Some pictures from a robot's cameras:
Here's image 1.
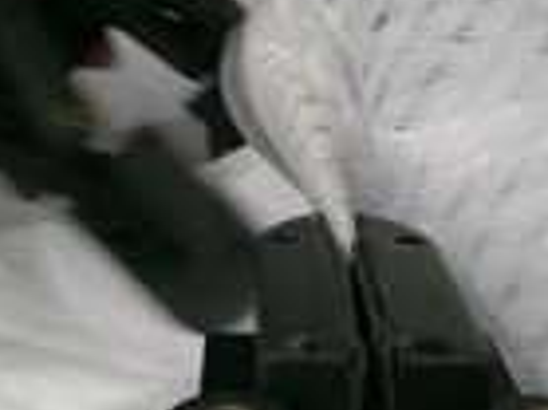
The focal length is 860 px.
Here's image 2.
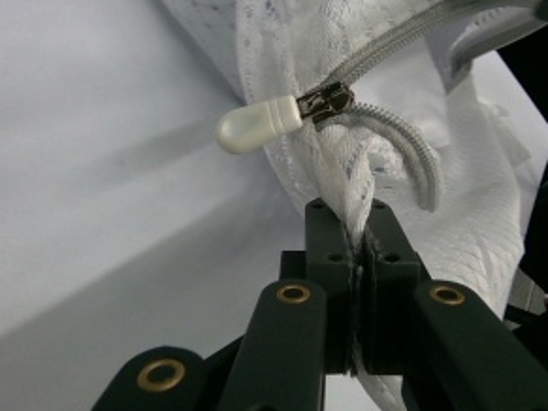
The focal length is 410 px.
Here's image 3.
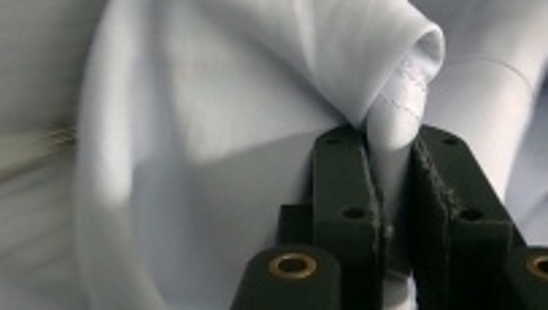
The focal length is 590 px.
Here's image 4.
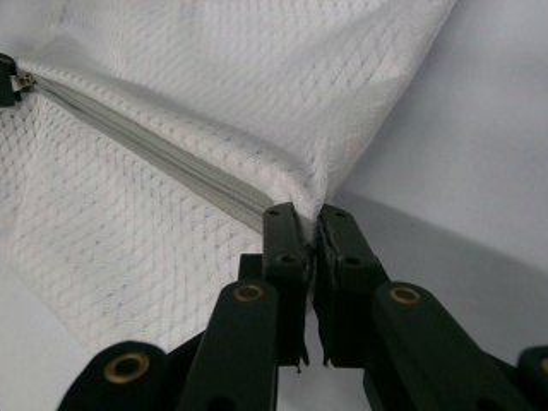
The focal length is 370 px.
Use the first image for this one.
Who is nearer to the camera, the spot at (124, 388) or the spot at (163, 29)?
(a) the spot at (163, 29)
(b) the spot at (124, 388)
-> (a)
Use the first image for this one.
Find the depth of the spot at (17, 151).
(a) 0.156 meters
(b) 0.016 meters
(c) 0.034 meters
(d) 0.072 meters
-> (a)
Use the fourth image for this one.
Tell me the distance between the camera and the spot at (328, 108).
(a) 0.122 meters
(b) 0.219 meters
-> (a)
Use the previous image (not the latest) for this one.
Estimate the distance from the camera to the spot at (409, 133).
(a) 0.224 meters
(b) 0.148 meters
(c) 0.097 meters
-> (c)
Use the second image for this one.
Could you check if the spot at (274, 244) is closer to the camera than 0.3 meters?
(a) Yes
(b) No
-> (a)
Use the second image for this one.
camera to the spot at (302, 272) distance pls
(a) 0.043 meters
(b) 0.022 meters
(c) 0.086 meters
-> (c)
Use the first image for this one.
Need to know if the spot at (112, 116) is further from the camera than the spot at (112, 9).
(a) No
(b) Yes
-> (b)
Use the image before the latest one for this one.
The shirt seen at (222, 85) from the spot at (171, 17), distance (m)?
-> 0.017 meters.
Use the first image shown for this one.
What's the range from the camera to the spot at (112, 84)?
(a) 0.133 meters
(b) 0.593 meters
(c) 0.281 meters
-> (c)
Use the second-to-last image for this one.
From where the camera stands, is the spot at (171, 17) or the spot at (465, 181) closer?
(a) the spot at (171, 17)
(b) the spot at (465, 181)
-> (b)
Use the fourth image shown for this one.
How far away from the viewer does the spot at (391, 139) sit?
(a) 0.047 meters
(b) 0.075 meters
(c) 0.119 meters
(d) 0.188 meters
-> (c)
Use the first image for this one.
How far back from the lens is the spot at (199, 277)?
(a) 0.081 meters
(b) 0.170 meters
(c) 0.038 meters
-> (b)
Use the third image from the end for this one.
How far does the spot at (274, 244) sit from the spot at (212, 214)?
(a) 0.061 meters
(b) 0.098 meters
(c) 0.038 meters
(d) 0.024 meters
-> (d)
